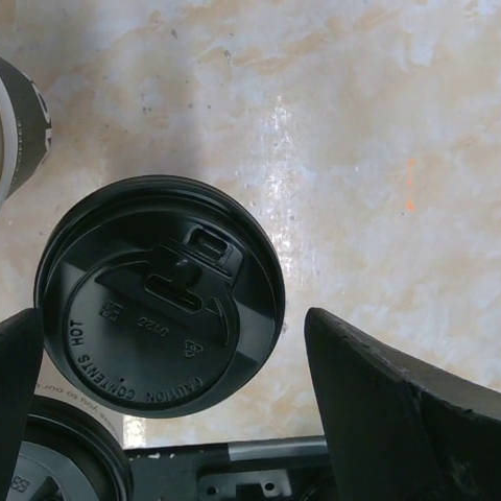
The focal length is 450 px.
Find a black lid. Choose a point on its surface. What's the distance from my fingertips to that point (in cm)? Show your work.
Where the fingertips would meet: pixel (174, 316), depth ≈ 14.9 cm
Black lid: pixel (159, 282), depth ≈ 15.1 cm
Forward = object depth - fingertip depth = 15.1 - 14.9 = 0.2 cm
Right of the fingertips ≈ -0.5 cm
Down from the fingertips ≈ -1.1 cm
Straight-line distance = √(forward² + right² + down²) = √(0.2² + (-0.5)² + (-1.1)²) = 1.2 cm
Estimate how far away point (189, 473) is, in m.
0.316
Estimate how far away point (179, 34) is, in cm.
23.6
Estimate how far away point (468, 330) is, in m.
0.292
